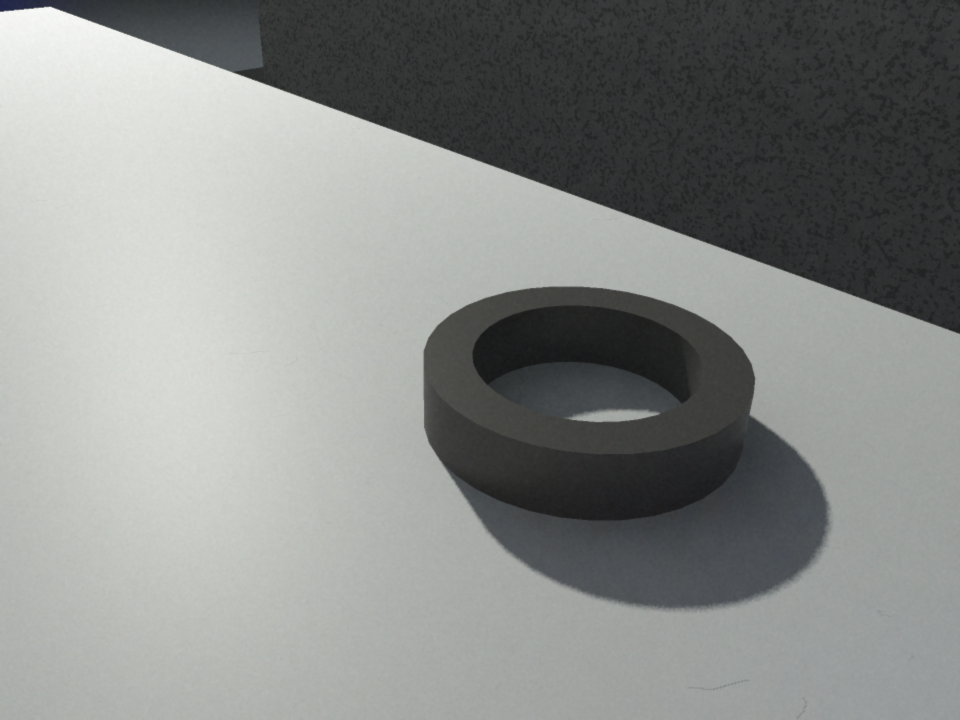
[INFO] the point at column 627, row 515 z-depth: 27 cm.
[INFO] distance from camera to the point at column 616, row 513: 27 cm.
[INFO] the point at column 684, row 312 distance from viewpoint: 33 cm.
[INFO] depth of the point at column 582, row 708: 21 cm.
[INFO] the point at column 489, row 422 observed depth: 27 cm.
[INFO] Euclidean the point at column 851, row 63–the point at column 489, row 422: 48 cm.
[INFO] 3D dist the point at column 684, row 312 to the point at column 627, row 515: 10 cm.
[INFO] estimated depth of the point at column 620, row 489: 26 cm.
